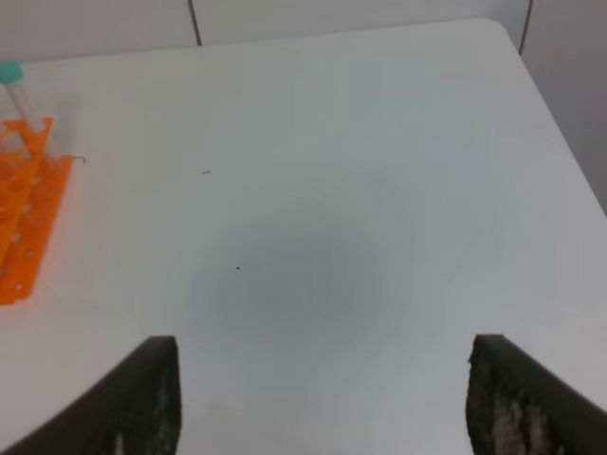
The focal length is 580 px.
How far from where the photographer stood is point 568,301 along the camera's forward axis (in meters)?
0.431

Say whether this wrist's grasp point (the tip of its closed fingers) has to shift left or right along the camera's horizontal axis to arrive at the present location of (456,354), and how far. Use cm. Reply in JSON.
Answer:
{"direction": "right", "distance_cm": 10.4}

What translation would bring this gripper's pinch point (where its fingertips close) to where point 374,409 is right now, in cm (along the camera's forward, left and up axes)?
(26.6, -4.3, -9.0)

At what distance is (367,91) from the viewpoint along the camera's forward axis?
614 mm

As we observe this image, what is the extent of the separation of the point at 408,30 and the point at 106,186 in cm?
39.2

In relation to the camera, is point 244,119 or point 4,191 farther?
point 244,119

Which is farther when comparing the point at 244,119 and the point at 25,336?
the point at 244,119

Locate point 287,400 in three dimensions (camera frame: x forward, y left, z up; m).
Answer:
(0.393, 0.012, -0.117)

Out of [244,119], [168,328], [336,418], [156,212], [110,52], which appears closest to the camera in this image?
[336,418]

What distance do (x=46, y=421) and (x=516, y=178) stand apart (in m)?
0.490

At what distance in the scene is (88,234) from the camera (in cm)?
50.0

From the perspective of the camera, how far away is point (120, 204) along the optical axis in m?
0.522

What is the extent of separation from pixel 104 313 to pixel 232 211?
0.445 feet

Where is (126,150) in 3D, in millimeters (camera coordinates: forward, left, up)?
(570, 176, 77)

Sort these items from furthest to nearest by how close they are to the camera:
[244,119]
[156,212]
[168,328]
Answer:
[244,119] > [156,212] > [168,328]

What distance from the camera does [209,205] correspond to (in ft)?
1.693

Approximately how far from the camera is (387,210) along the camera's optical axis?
1.642 ft

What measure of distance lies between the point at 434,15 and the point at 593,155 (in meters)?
0.361

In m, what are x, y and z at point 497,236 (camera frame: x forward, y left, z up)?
(0.475, -0.157, -0.007)

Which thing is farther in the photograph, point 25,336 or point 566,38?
point 566,38

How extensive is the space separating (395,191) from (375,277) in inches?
3.79

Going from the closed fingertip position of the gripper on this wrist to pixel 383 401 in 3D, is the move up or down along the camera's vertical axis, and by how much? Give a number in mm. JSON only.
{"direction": "down", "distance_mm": 86}

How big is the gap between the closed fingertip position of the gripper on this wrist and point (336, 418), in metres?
0.280

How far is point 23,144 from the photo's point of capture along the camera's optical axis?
0.513m

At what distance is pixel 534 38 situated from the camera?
0.712 m

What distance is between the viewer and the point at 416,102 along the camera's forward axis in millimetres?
598

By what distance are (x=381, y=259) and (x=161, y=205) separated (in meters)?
0.203
